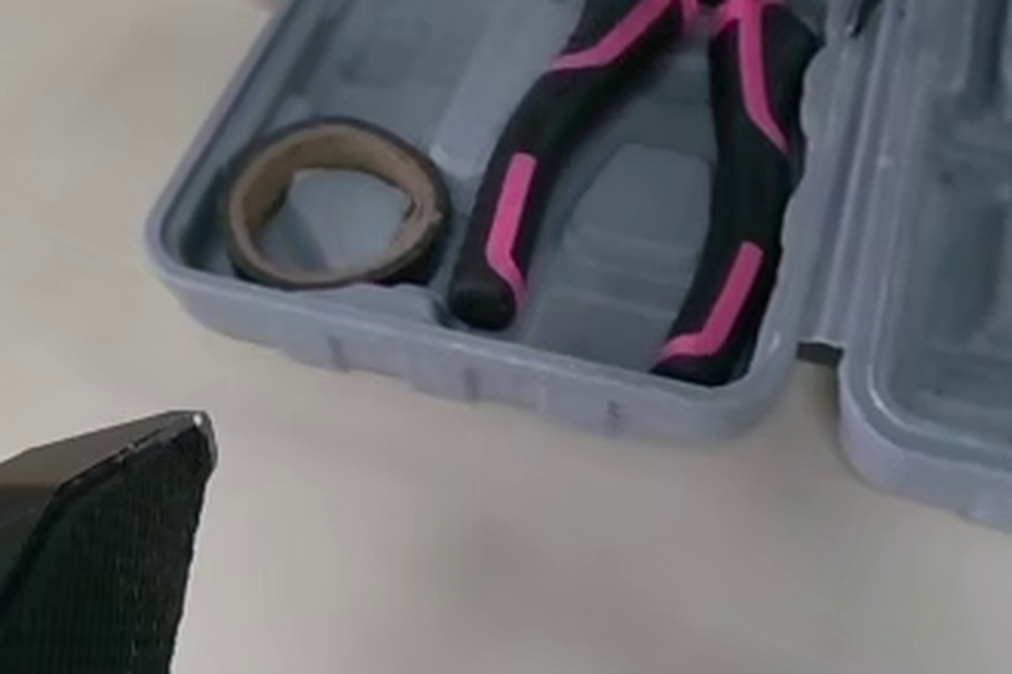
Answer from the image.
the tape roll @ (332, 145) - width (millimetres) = 44
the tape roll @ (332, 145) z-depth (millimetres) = 243
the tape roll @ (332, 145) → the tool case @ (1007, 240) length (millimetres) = 133
